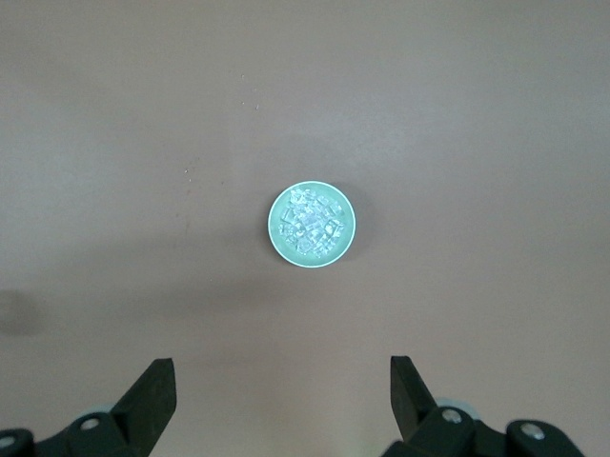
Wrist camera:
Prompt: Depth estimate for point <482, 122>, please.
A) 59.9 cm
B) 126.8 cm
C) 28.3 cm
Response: A

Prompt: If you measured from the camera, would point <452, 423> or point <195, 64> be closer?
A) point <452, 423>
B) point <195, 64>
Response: A

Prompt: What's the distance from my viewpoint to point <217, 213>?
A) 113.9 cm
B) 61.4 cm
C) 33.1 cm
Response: B

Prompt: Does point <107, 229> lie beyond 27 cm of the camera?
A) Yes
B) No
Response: A

